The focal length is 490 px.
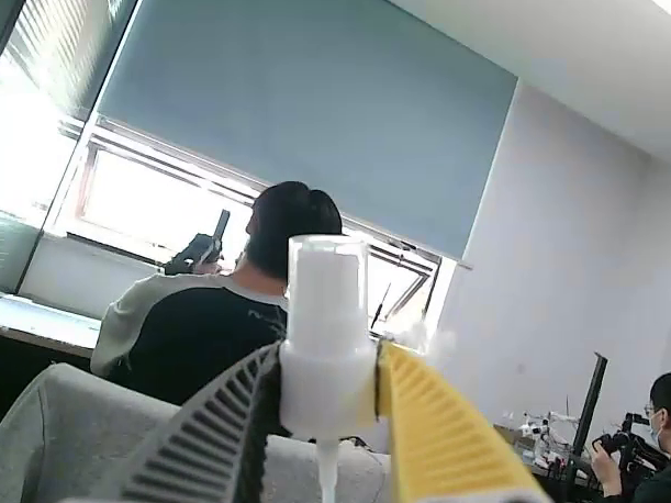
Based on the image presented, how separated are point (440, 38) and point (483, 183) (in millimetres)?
765

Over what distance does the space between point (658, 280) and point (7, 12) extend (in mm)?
3382

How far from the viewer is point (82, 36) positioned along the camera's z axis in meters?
1.715

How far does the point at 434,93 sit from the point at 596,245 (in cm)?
146.7

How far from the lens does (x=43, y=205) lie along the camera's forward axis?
1920mm

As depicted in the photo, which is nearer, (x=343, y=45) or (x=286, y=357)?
(x=286, y=357)

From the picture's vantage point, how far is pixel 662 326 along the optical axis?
2916 millimetres

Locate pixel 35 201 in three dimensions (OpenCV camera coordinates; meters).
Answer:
(-1.108, -0.185, 1.850)

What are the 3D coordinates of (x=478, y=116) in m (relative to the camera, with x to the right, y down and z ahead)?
(0.746, -0.703, 2.595)

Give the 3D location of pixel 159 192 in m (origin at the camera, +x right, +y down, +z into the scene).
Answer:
(-0.756, -0.253, 2.146)

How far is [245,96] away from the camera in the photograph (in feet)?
7.045

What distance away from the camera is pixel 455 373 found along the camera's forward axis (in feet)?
8.947

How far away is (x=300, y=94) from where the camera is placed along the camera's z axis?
2.231 meters

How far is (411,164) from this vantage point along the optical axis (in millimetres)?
2468

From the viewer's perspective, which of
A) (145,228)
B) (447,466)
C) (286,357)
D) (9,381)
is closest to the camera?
(447,466)

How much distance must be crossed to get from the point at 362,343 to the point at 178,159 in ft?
7.171

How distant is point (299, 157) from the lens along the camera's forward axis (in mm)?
2255

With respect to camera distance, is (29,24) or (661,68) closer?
(29,24)

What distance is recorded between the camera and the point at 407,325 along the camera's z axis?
264.7 cm

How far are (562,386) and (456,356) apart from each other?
809 millimetres

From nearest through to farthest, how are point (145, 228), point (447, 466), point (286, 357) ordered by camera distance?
point (447, 466) < point (286, 357) < point (145, 228)

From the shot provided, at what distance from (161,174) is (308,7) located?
38.62 inches

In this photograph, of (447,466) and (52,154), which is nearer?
(447,466)
